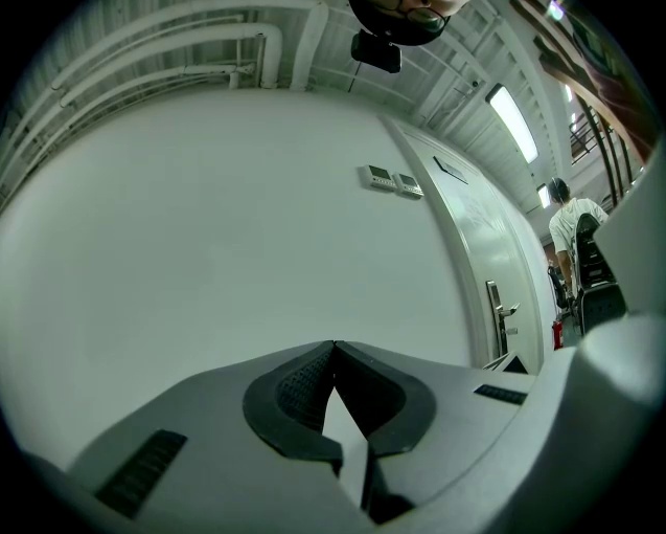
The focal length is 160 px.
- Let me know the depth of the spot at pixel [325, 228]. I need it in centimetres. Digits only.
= 31
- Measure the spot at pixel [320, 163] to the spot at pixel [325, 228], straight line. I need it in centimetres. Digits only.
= 22
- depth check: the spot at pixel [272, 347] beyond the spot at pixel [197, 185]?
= no
